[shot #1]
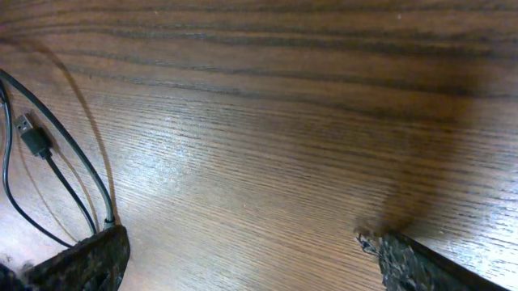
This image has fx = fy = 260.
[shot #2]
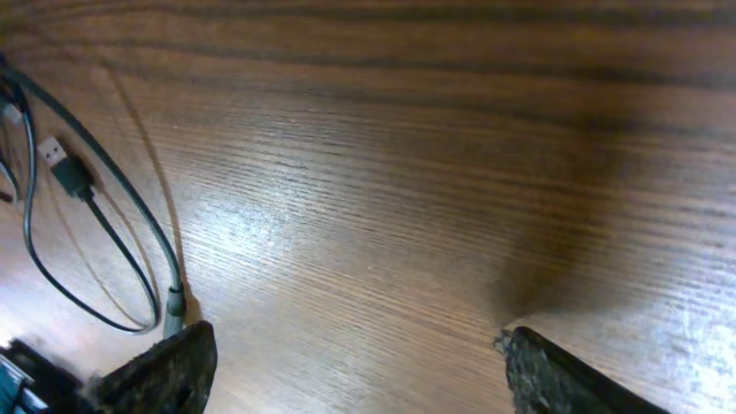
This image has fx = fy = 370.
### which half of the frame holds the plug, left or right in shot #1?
Left

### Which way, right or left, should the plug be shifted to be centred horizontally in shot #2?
Right

